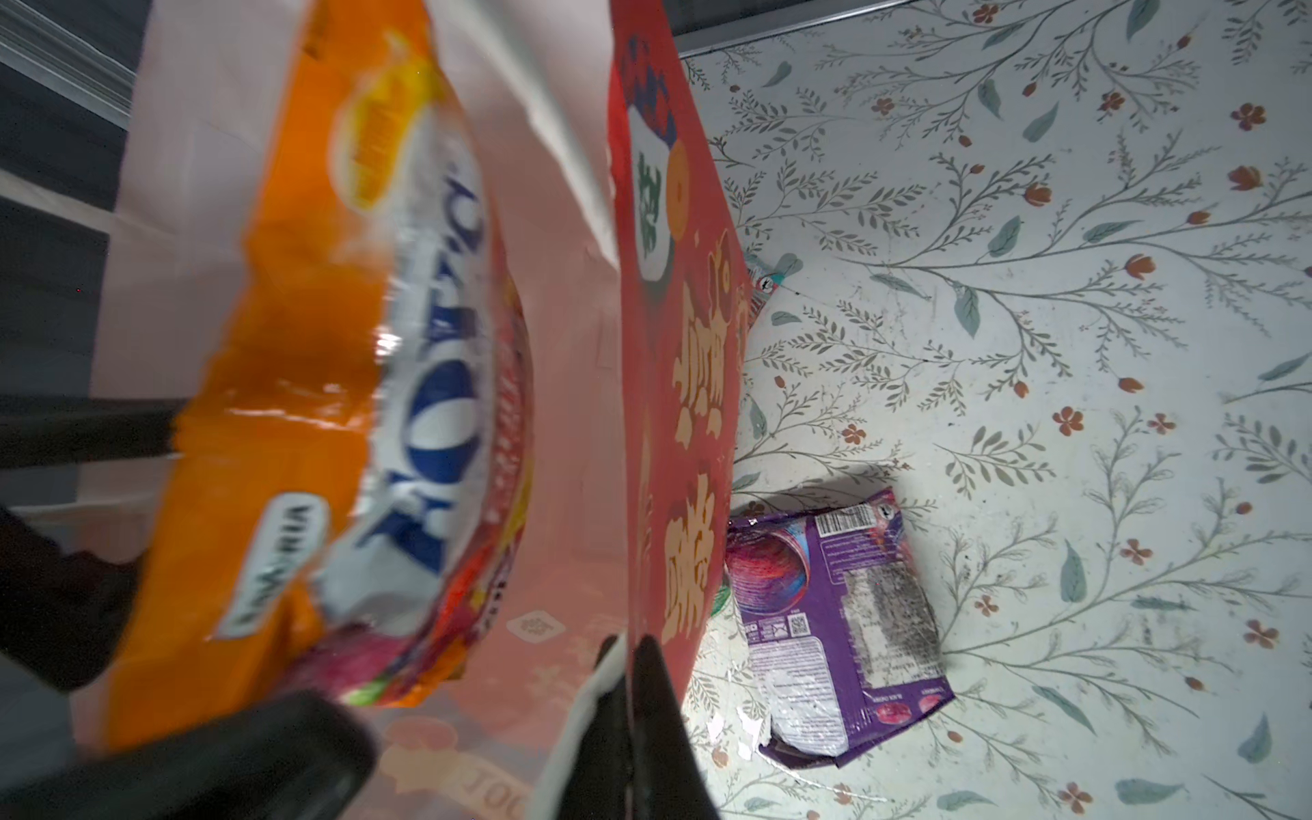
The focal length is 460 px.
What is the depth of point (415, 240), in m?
0.08
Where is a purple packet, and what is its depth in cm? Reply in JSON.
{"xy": [831, 611], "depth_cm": 28.9}
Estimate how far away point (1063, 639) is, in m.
0.29
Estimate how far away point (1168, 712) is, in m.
0.27
